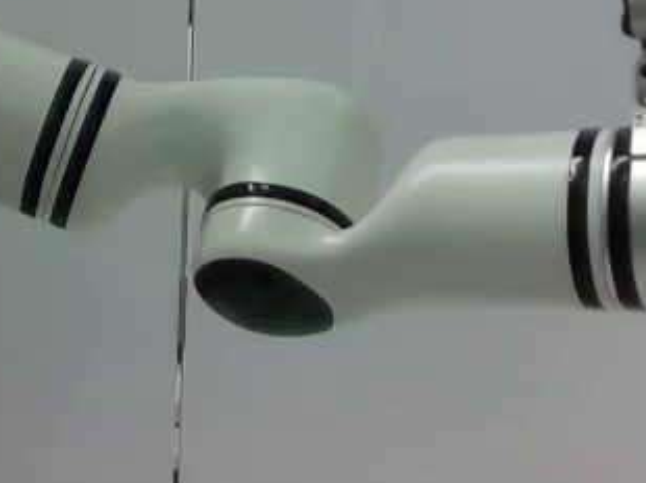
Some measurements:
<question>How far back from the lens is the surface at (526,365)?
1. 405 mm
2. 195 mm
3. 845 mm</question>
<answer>3. 845 mm</answer>
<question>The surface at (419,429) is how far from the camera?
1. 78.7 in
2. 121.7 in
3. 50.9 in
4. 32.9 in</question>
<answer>4. 32.9 in</answer>
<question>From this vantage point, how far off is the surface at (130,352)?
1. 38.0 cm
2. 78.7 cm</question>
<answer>2. 78.7 cm</answer>
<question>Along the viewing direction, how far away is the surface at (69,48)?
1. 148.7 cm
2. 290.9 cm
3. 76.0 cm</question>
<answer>3. 76.0 cm</answer>
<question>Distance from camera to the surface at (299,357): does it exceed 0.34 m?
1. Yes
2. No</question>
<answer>1. Yes</answer>
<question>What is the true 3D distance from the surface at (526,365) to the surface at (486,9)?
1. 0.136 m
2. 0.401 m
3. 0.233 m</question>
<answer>3. 0.233 m</answer>
